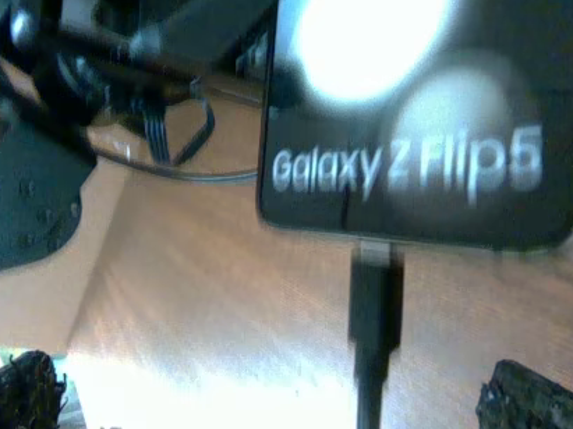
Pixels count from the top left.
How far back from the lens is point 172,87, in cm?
15.8 cm.
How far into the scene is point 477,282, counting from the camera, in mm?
236 mm.
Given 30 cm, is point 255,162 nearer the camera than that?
No.
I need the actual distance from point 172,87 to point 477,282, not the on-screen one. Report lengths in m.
0.178 m.
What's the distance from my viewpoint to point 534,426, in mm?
79 mm.
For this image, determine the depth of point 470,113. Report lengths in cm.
7.4 cm.
